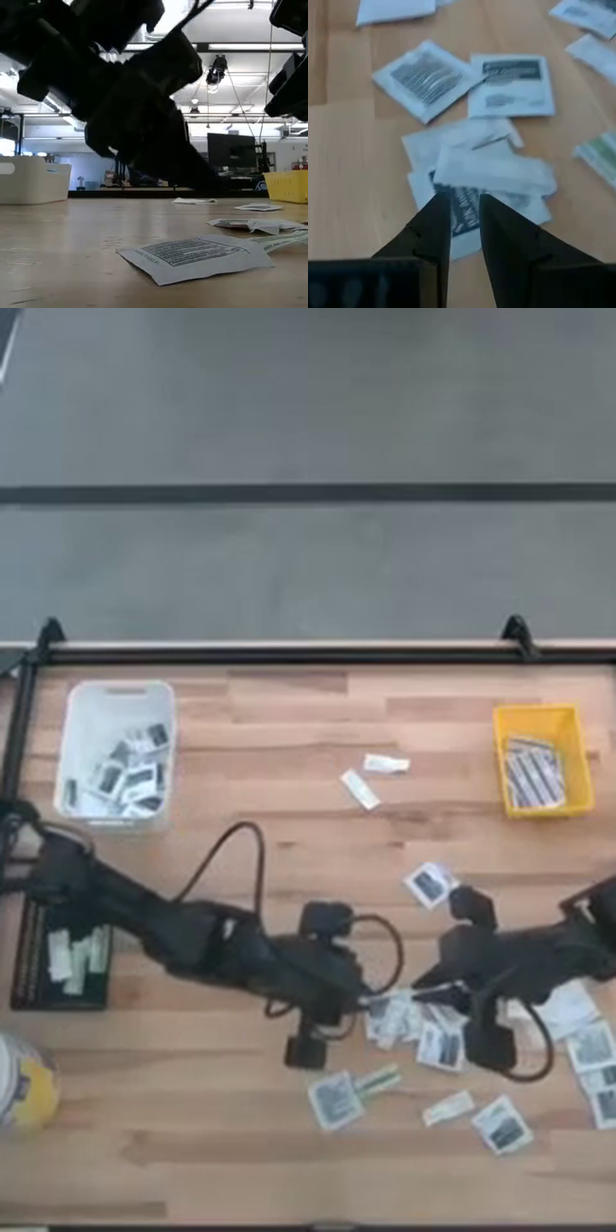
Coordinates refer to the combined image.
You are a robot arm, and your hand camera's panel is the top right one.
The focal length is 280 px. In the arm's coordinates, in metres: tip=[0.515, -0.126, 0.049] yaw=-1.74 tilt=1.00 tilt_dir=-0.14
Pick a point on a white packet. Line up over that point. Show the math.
White packet: pixel (460, 209)
Spot straight below the gripper: (465, 228)
Gap right in the picture ≈ -0.003 m
Gap up in the picture ≈ 0.009 m
Picture right, in the arm's axes = (cos(yaw), sin(yaw)) = (cos(-1.74), sin(-1.74)) = (-0.168, -0.986)
Picture up, in the arm's axes = (-sin(yaw), cos(yaw)) = (0.986, -0.168)
Move = gap right × picture right + gap up × picture up = -0.003 × (-0.168, -0.986) + 0.009 × (0.986, -0.168) = (0.009, 0.001) m
Target = tip + move = (0.515, -0.126) + (0.009, 0.001) = (0.524, -0.125) m
Length of the move = √(0.009² + 0.001²) = 0.009 m
Lined up before moving (within 0.02 m)? 0.009 < 0.02, so yes
